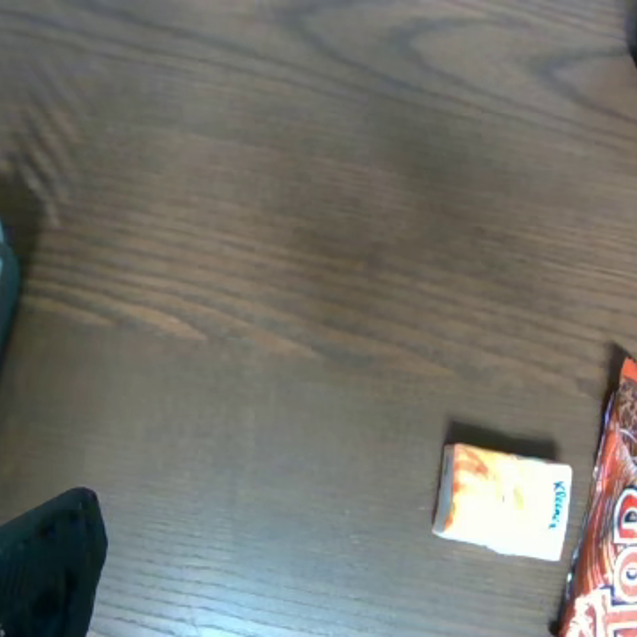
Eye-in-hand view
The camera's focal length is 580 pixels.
To point right at the red snack packet, I need to shift 13.5 cm right and 21.3 cm down.
